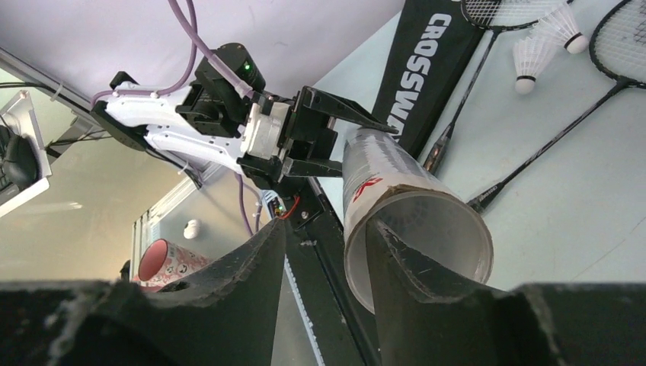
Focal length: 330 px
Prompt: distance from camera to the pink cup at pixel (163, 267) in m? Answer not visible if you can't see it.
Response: 0.622 meters.

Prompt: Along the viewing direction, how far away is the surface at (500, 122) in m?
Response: It's 0.518 meters away.

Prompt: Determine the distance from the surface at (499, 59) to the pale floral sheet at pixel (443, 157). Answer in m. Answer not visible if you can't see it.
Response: not visible

